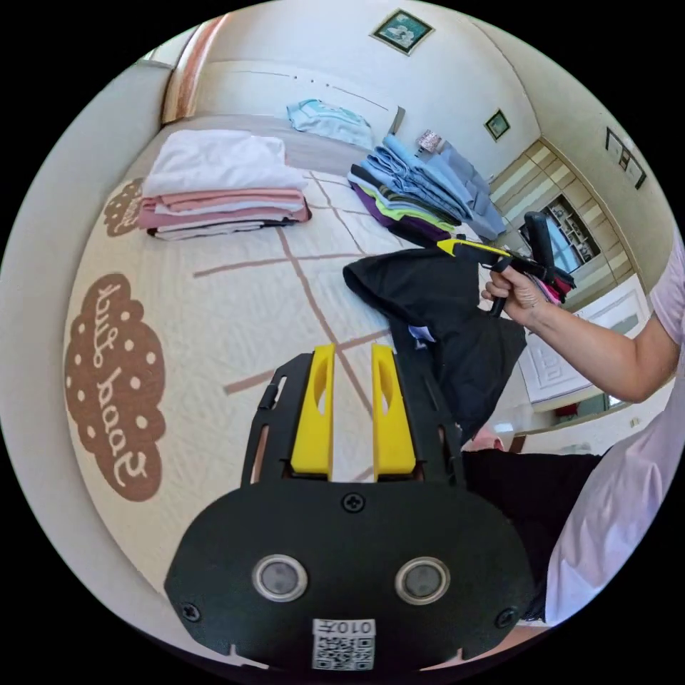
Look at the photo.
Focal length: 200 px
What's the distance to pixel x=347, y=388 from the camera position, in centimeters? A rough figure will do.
29 cm
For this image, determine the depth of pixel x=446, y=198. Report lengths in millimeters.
453 mm
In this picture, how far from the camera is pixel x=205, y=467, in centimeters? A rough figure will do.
17 cm
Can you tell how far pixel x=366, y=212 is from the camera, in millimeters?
521 mm
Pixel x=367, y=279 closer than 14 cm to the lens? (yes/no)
no
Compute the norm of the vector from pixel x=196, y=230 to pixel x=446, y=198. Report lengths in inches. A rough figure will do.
25 in
